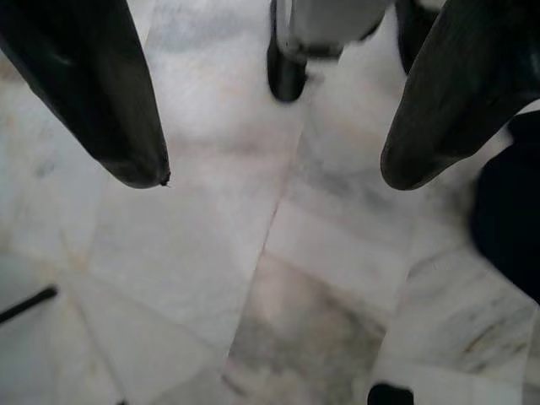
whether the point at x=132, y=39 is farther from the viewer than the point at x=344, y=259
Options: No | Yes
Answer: No
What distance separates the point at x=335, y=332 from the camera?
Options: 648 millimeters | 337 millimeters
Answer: 648 millimeters
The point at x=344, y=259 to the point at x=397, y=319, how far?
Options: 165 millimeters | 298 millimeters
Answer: 165 millimeters
